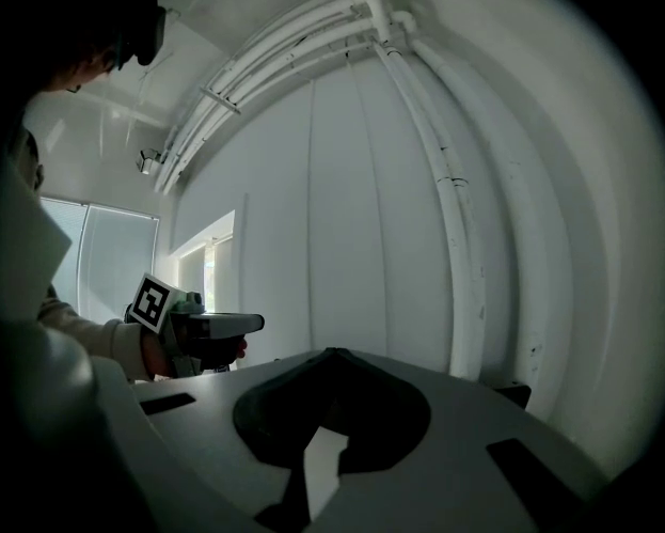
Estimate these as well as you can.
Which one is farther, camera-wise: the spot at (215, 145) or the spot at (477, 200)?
The spot at (215, 145) lies farther out.

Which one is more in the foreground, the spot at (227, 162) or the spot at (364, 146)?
That would be the spot at (364, 146).

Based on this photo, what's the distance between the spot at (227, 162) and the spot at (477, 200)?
It comes to 1750 mm.

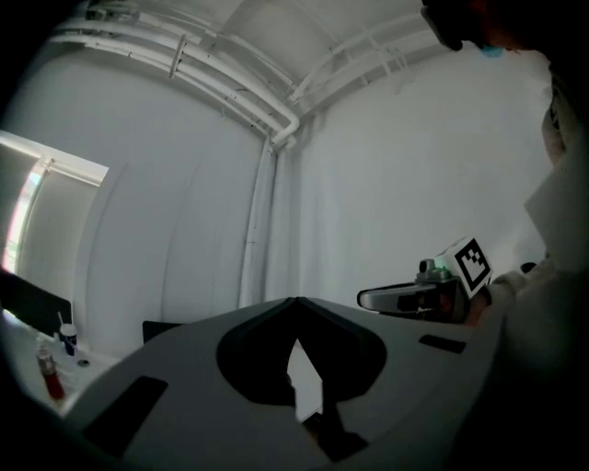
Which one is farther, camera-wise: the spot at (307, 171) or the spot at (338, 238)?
The spot at (307, 171) lies farther out.

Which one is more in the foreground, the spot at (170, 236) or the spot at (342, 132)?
That would be the spot at (170, 236).

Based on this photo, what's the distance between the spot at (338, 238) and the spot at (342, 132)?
It comes to 1200 mm.

